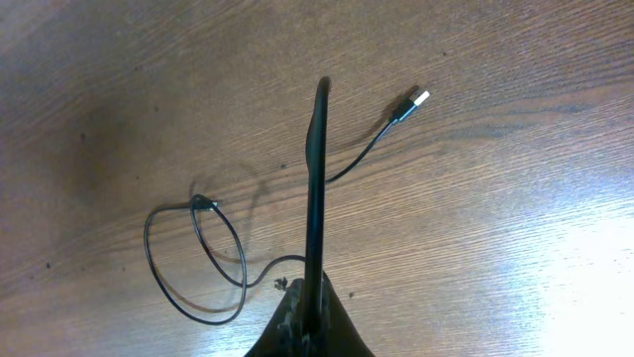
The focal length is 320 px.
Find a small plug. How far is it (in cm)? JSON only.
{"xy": [410, 104], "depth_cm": 25.5}
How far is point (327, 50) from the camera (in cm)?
26.8
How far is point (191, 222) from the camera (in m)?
0.34
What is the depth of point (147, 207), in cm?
35.2
